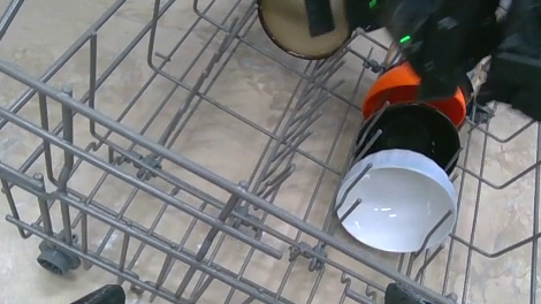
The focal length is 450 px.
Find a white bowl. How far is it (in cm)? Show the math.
Pixel: (406, 194)
Edges: (337, 201), (456, 201)
Span in pixels = 456 - 337 = 119 px
Real span ~ 11.3 cm
Depth = focal length * real span / span in pixels = 450 * 11.3 / 119 = 42.7 cm
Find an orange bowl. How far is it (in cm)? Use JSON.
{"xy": [396, 86], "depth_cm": 47.1}
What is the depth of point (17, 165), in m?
0.421
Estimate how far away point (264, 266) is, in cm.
45.8
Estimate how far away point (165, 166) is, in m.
0.476
